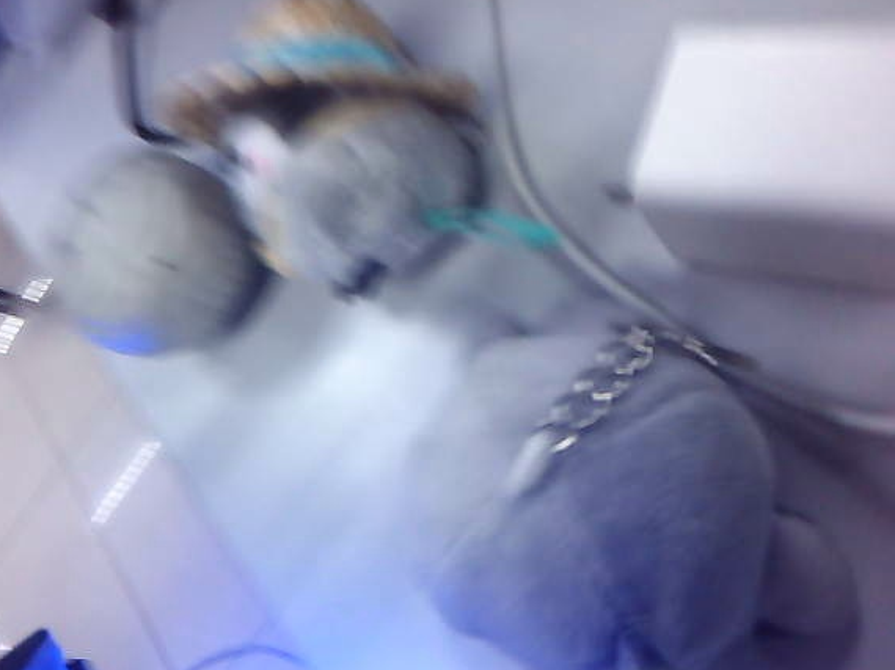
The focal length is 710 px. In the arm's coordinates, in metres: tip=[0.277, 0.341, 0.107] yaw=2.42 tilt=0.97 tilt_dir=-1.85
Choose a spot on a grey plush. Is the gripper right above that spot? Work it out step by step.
Grey plush: pixel (631, 578)
Spot straight below the gripper: (435, 624)
Gap right in the picture ≈ 0.033 m
Gap up in the picture ≈ 0.008 m
Picture right, in the arm's axes = (cos(yaw), sin(yaw)) = (cos(2.42), sin(2.42)) = (-0.751, 0.661)
Picture up, in the arm's axes = (-sin(yaw), cos(yaw)) = (-0.661, -0.751)
Move = gap right · picture right + gap up · picture up = 0.033 · (-0.751, 0.661) + 0.008 · (-0.661, -0.751) = (-0.030, 0.016) m
Target = tip + move = (0.277, 0.341) + (-0.030, 0.016) = (0.247, 0.357) m
Length of the move = √((-0.030)² + 0.016²) = 0.034 m
Lined up (within 0.02 m)? 0.034 ≥ 0.02, so no
